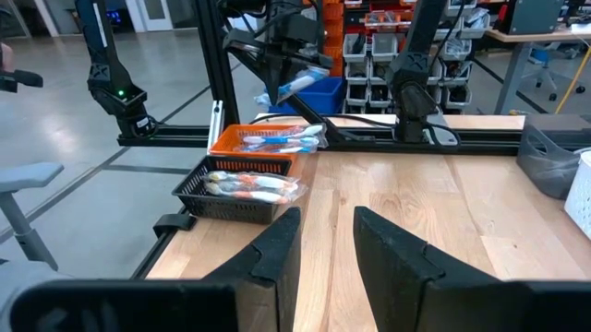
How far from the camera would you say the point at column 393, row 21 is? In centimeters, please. 201cm, roughly.
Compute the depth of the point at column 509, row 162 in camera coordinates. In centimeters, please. Maybe 53cm.
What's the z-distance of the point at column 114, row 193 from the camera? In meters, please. 2.01m or so.
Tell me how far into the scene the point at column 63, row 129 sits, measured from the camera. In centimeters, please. I'd estimate 296cm.
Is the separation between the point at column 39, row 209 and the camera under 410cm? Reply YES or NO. YES
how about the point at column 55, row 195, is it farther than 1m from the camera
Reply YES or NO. YES
